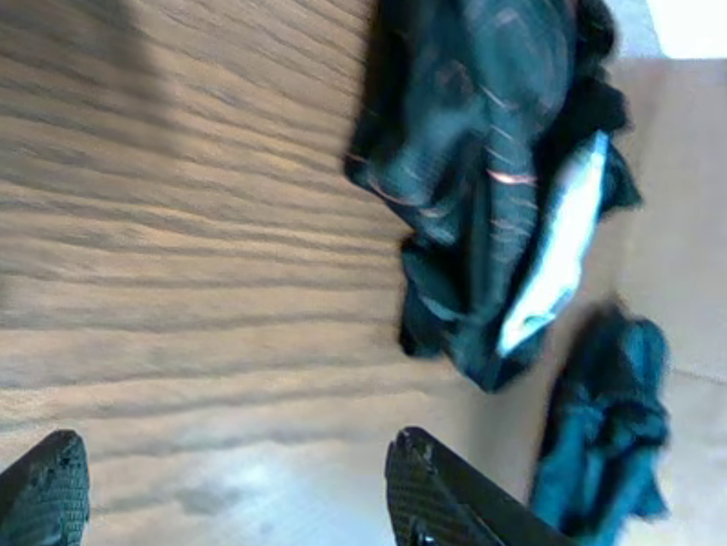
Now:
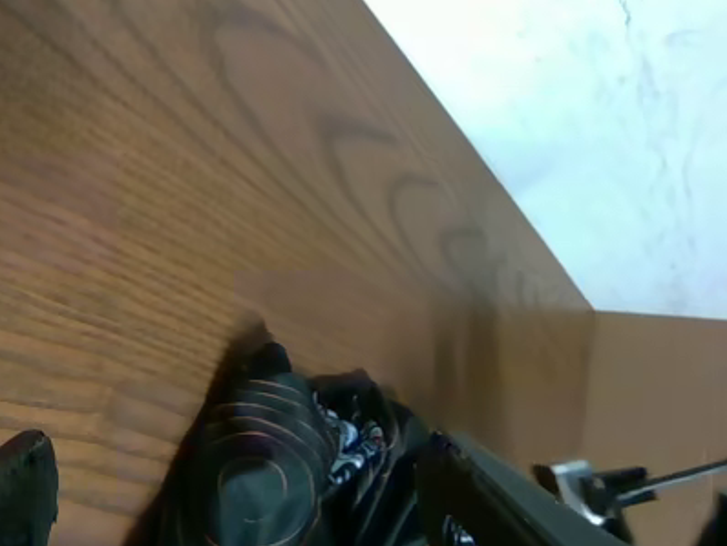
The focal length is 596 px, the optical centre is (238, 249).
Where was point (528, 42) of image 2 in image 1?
out of view
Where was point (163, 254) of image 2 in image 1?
out of view
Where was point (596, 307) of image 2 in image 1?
[666, 55]
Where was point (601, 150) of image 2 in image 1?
out of view
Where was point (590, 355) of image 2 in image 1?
[653, 116]
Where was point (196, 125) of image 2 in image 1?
out of view
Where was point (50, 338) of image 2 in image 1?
out of view
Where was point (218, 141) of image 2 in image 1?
out of view
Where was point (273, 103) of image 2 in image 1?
out of view
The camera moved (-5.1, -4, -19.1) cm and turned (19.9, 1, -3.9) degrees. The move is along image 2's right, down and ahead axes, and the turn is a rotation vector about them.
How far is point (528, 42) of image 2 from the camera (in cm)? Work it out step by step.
Same point in image 1: out of view, so can't triangulate
Estimated depth ≈ 39.3 cm
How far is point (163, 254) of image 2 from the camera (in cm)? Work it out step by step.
Same point in image 1: out of view, so can't triangulate
Estimated depth ≈ 25.9 cm
